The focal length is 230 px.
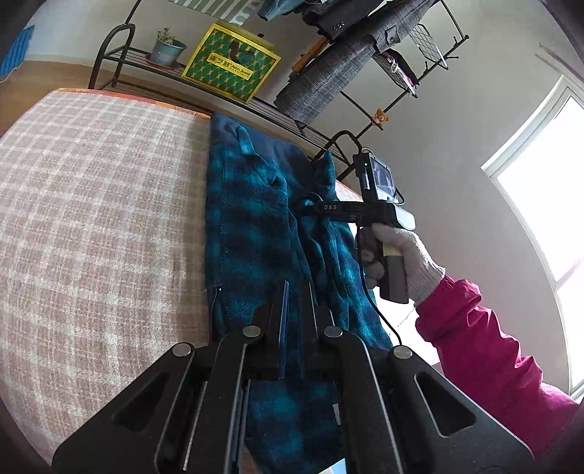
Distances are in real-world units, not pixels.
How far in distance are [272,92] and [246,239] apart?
4.436 feet

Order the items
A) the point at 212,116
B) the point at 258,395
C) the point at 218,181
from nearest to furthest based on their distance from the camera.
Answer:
1. the point at 258,395
2. the point at 218,181
3. the point at 212,116

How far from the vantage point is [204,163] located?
37.9 centimetres

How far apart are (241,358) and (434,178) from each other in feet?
5.07

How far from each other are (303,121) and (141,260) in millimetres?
1014

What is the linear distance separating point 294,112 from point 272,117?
21.3 centimetres

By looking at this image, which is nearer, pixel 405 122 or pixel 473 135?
pixel 473 135

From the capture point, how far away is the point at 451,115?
112.3cm

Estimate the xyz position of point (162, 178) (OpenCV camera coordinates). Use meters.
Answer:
(-0.202, -0.087, 0.299)

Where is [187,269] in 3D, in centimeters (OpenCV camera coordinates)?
(-12.9, 4.4, 25.2)

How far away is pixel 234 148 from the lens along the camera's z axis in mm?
381

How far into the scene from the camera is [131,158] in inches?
11.01

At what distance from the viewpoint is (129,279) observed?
0.20 m

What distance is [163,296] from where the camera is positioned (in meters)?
0.21

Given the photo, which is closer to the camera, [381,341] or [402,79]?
[381,341]

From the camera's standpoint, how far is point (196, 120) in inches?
17.58

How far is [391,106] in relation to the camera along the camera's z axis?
1.17 metres

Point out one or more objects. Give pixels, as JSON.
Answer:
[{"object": "window", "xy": [547, 189]}]
